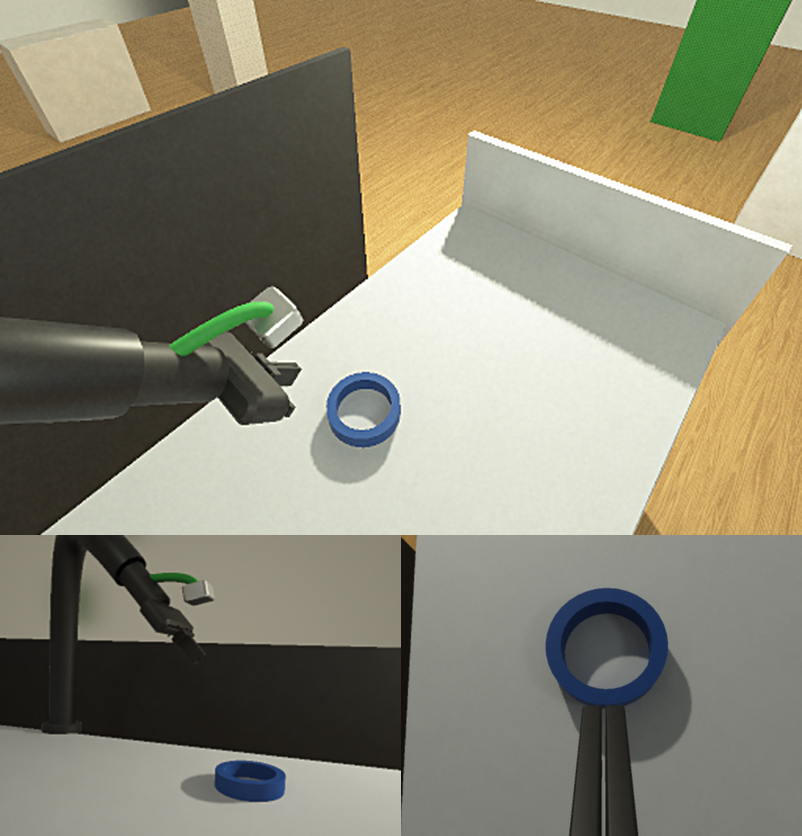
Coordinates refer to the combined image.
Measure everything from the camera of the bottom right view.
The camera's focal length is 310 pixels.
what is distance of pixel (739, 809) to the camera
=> approx. 24.9 centimeters
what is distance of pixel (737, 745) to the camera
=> approx. 25.9 centimeters
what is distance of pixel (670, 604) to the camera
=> approx. 28.8 centimeters
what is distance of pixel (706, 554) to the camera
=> approx. 29.7 centimeters
